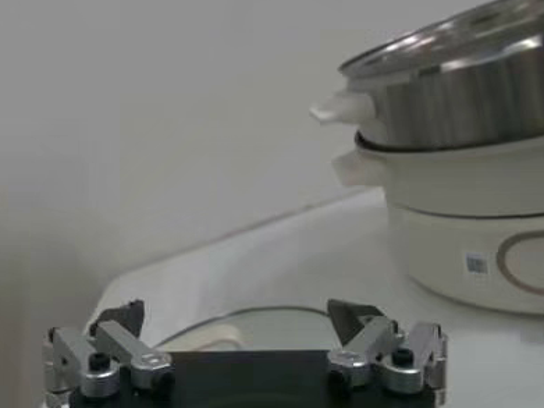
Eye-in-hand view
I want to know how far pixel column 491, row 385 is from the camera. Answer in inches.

roughly 13.1in

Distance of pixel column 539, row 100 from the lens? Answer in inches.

roughly 12.0in

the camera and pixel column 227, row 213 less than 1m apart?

yes

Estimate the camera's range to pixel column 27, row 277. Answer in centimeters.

roughly 76.2cm

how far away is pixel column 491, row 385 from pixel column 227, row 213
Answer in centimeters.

roughly 49.5cm

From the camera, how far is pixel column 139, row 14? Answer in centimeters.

roughly 66.0cm

